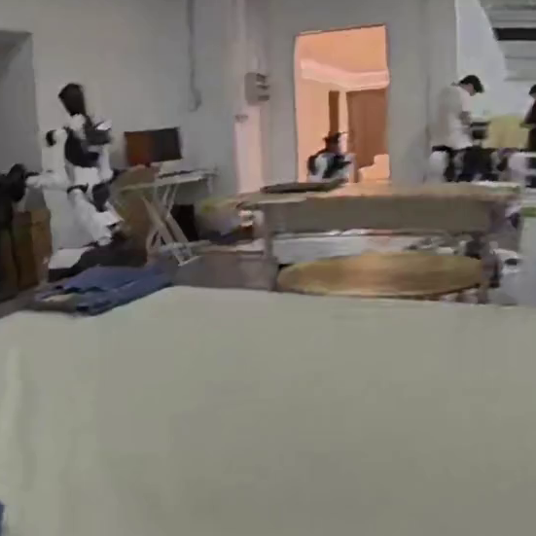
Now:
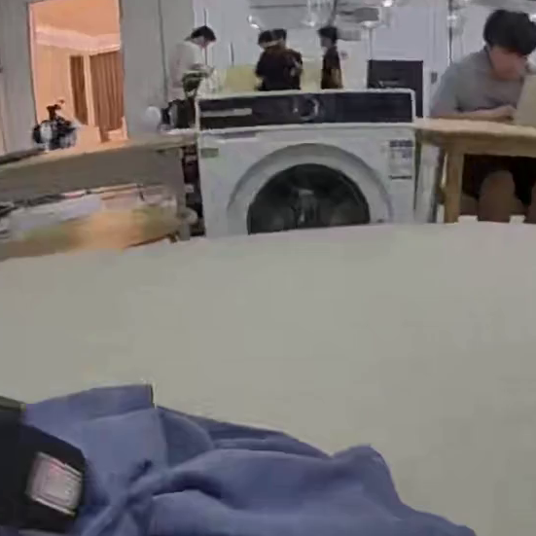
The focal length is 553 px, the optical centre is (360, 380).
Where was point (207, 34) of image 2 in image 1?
[475, 82]
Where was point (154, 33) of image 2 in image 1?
[419, 76]
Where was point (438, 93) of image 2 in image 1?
out of view
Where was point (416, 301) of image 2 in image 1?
out of view
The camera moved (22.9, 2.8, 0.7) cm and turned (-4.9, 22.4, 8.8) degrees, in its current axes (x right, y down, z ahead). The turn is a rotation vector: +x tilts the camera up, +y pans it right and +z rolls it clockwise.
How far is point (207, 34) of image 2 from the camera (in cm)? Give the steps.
Same point in image 1: (475, 82)
Lens distortion: too large to triangulate
Estimated depth ≈ 458.1 cm
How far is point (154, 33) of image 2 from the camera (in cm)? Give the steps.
Same point in image 1: (419, 76)
Lens distortion: too large to triangulate
Estimated depth ≈ 502.2 cm
